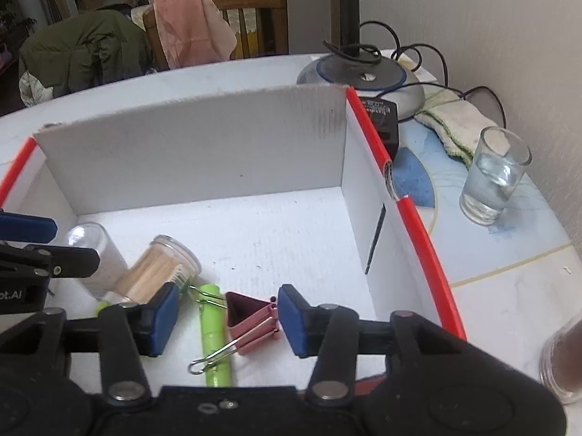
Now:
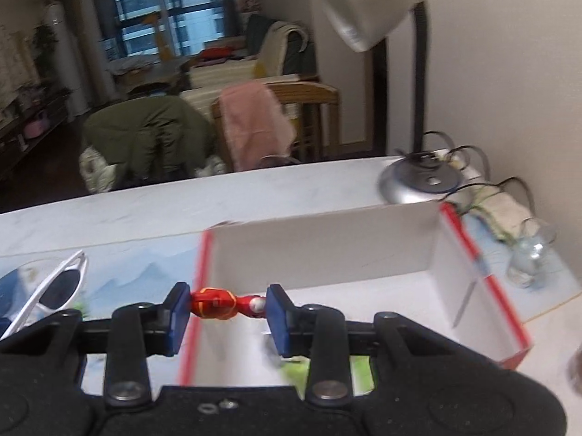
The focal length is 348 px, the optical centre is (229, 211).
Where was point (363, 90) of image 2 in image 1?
[330, 5]
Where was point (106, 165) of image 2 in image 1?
[43, 88]
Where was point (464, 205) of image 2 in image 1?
[410, 109]
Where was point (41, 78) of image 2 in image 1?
[1, 12]
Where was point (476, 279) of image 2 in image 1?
[386, 200]
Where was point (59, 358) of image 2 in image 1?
on the gripper
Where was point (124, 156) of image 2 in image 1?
[61, 77]
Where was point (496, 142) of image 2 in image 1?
[461, 45]
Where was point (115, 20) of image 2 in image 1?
out of view
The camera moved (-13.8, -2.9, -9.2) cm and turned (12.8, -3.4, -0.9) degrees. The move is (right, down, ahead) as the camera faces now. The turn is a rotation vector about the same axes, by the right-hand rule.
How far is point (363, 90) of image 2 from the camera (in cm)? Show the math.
In image 1: (330, 5)
Lens distortion: too large to triangulate
Estimated depth: about 203.2 cm
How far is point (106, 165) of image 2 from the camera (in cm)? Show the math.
In image 1: (43, 88)
Lens distortion: too large to triangulate
Estimated depth: about 137.6 cm
